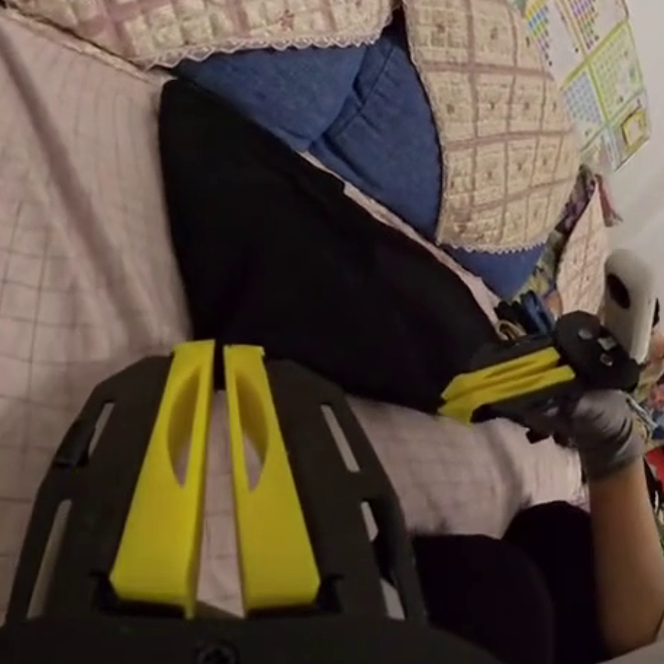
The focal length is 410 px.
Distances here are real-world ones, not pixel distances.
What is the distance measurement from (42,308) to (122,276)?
70 millimetres

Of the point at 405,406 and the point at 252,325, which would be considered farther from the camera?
the point at 405,406

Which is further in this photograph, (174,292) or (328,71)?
(328,71)

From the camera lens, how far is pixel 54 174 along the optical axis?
29.9 centimetres

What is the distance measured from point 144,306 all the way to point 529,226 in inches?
70.80

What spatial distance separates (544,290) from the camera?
2.20 meters

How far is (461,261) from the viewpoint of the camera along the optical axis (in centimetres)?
166.2

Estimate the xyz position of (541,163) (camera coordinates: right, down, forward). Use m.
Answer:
(0.901, -0.681, 1.554)

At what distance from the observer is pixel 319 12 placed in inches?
29.61

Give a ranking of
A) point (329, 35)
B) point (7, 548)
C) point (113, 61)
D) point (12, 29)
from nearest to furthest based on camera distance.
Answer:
point (7, 548)
point (12, 29)
point (113, 61)
point (329, 35)

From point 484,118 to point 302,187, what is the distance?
2.997ft

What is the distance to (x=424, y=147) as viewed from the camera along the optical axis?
1.15 meters

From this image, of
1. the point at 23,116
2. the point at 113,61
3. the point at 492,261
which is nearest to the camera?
the point at 23,116

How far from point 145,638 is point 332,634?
0.03 meters

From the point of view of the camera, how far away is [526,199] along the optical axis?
1.59 m

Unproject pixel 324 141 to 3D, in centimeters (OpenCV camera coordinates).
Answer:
(-0.2, -53.7, 110.2)

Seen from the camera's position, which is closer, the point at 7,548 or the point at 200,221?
the point at 7,548

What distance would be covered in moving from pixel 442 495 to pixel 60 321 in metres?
0.48

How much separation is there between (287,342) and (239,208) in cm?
19.5

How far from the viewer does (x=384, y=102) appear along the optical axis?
1.05 meters

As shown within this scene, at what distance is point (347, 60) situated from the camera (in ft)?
2.95

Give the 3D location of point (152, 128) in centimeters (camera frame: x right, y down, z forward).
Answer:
(-23.9, -29.6, 50.2)

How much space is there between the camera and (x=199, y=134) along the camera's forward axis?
51.8 cm
